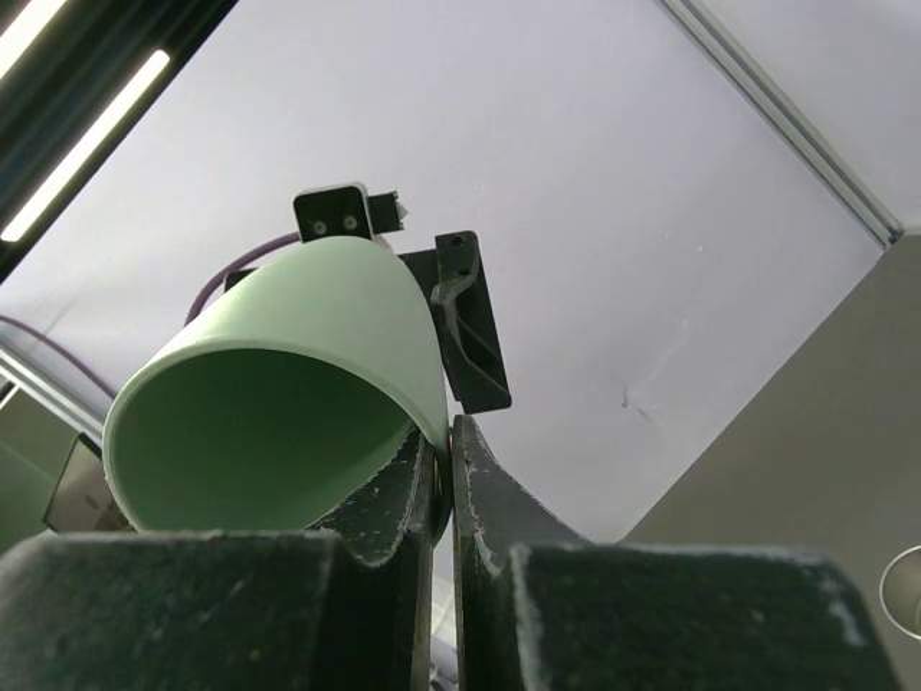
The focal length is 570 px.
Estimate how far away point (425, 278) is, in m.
0.299
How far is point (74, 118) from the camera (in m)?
2.195
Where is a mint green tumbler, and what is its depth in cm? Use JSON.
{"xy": [295, 387], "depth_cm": 19.3}
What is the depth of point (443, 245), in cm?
29.3
